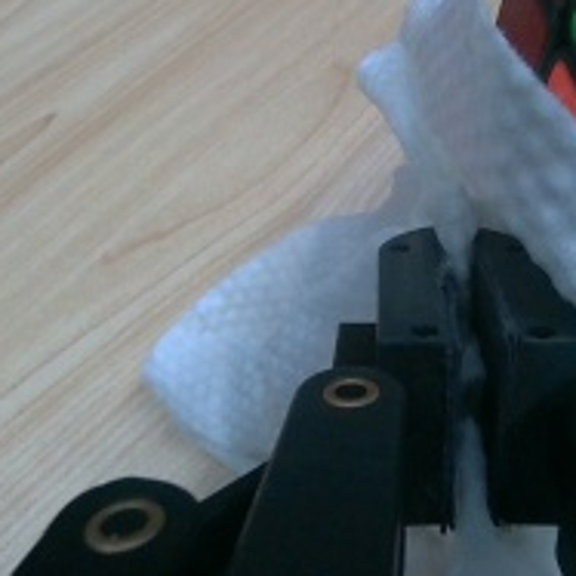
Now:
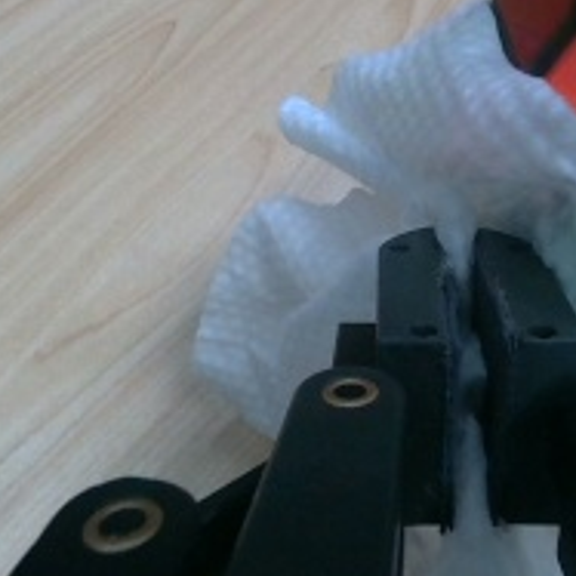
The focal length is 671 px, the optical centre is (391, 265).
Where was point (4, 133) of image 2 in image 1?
[97, 56]
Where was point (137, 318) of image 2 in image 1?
[202, 229]
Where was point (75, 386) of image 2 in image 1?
[137, 288]
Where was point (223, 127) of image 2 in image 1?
[303, 56]
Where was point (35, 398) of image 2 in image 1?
[99, 296]
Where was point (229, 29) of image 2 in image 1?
out of view
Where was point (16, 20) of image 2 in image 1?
out of view
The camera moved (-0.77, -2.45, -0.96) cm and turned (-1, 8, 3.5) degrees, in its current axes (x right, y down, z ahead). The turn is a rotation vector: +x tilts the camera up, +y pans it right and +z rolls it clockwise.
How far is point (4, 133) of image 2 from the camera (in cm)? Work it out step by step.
Match in image 1: (97, 56)
Lens distortion: small
Without the rotation = (97, 56) rotated by (1, -8, -3.5) degrees = (-39, 49)
Parallax in y = 49 − 133 = -84 px
Pixels from centre = 49 − 265 = -216 px
Depth = (focal length × move down − pixels from centre × move ahead) / parallax = (671 × (-2.45) − (-216) × (-0.96)) / (-84) = (-1643.95 − 207.36) / (-84) = -1851.31 / (-84) = 22.0 cm
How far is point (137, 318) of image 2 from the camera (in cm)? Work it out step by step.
Match in image 1: (202, 229)
Lens distortion: small
Without the rotation = (202, 229) rotated by (1, -8, -3.5) degrees = (93, 230)
Parallax in y = 230 − 318 = -88 px
Pixels from centre = 230 − 265 = -35 px
Depth = (focal length × move down − pixels from centre × move ahead) / parallax = (671 × (-2.45) − (-35) × (-0.96)) / (-88) = (-1643.95 − 33.6) / (-88) = -1677.55 / (-88) = 19.1 cm
